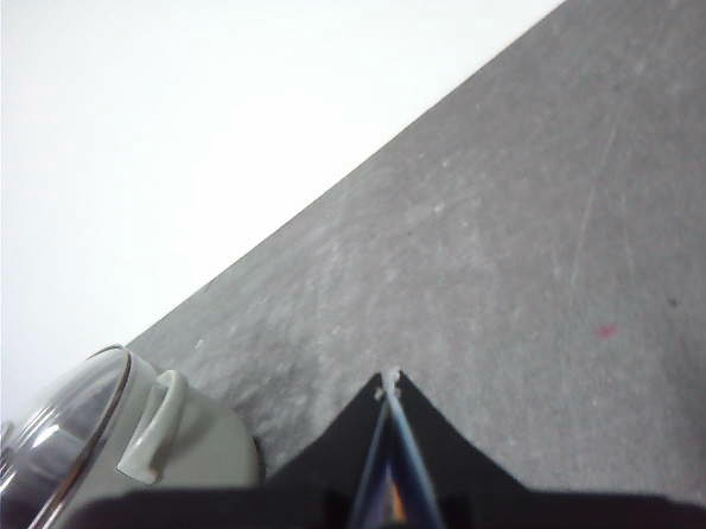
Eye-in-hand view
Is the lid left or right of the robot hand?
left
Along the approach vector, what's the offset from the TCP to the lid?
249 millimetres
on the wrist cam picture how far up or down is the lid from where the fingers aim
down by 223 millimetres
